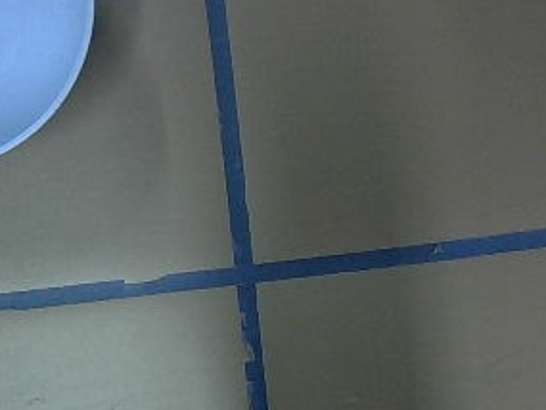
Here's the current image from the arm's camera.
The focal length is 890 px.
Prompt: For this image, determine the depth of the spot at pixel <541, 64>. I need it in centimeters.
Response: 47.9

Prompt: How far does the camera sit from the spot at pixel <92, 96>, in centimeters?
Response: 46.3

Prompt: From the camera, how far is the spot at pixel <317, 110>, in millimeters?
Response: 473

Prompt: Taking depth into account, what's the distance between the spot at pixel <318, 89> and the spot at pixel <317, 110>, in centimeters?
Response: 1.1

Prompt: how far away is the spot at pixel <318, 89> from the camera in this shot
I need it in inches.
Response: 18.6

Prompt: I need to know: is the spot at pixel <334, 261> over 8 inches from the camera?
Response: Yes.

